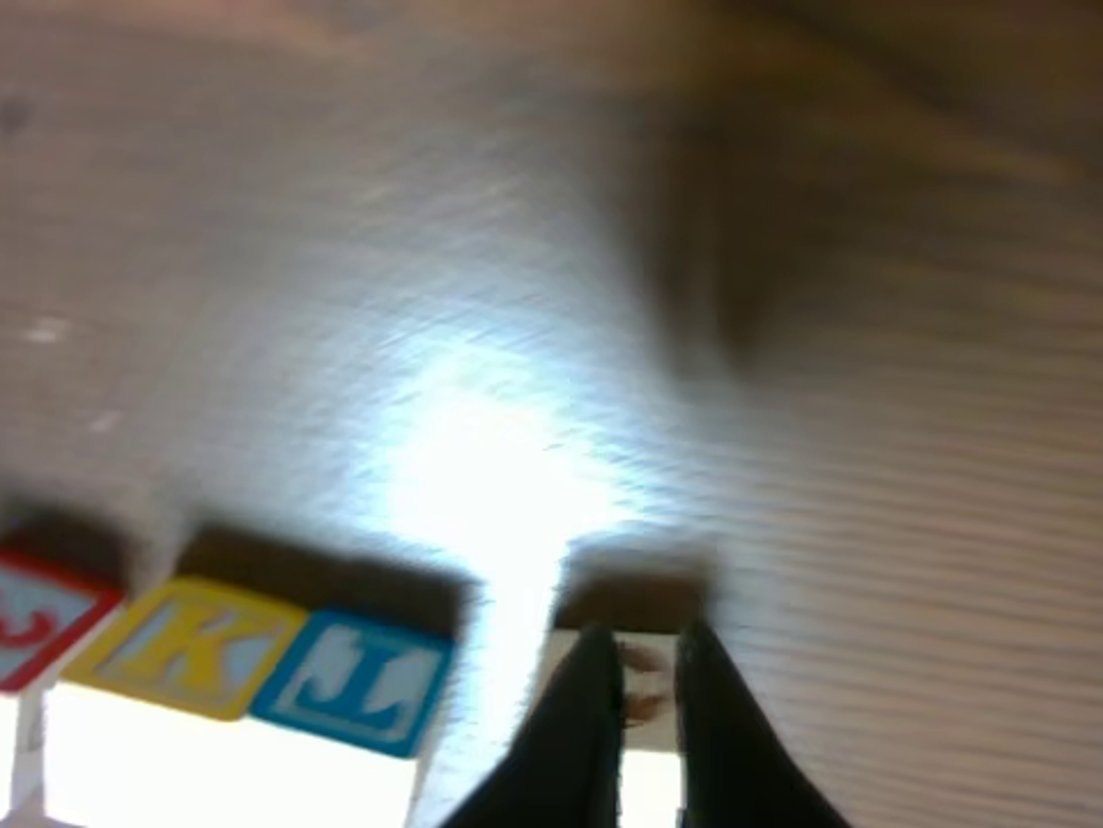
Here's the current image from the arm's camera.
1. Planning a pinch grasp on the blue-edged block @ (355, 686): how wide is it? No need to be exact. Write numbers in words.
Three centimetres
